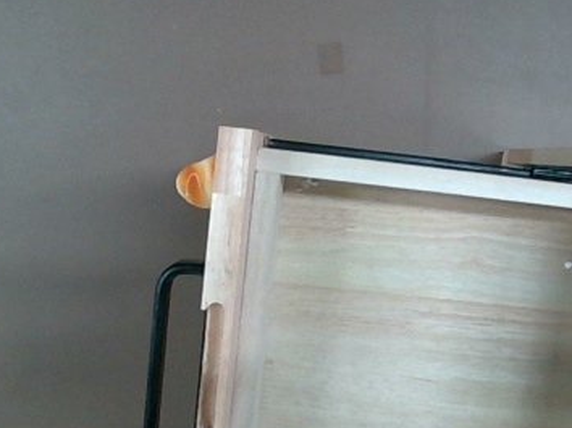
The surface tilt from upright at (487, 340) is 89°.
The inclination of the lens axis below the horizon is 84°.
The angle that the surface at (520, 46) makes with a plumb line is 90°.
